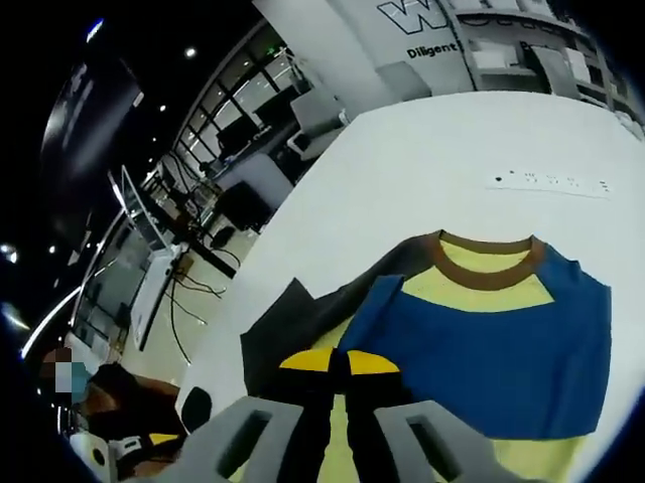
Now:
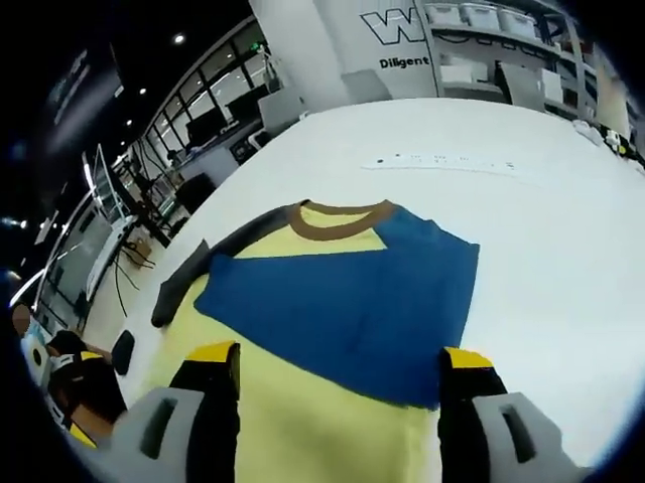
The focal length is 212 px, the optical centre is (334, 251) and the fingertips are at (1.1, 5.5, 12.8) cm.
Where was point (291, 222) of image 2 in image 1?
[436, 263]
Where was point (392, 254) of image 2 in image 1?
[561, 307]
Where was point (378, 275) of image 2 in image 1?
[556, 335]
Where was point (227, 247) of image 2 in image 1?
[355, 293]
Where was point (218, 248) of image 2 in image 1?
[346, 295]
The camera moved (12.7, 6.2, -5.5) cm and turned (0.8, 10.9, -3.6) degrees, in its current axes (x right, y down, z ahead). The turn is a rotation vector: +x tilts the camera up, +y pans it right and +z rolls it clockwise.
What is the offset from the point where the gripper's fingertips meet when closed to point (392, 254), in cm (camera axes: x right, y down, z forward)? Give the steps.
In image 1: (561, 307)
Lens distortion: too large to triangulate
Depth by eye ≈ 20.0 cm
Right of the camera ≈ 5.6 cm
Down from the camera ≈ 0.2 cm
From the fingertips = (right, down, depth) − fingertips = (5.6, 0.2, 20.0) − (1.1, 5.5, 12.8) = (4.5, -5.3, 7.2) cm
Would the fingertips close on that exact spot? no
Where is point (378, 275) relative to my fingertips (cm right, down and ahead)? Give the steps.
In image 1: (556, 335)
Lens distortion: too large to triangulate
Depth by eye ≈ 18.9 cm
Right of the camera = (x − centre x) × depth ÷ focal length = (378 − 334) × 18.9 ÷ 212 = 3.9 cm
Down from the camera = (y − centre y) × depth ÷ focal length = (275 − 251) × 18.9 ÷ 212 = 2.1 cm
From the fingertips = (right, down, depth) − fingertips = (3.9, 2.1, 18.9) − (1.1, 5.5, 12.8) = (2.8, -3.4, 6.1) cm
Would the fingertips close on that exact spot? no
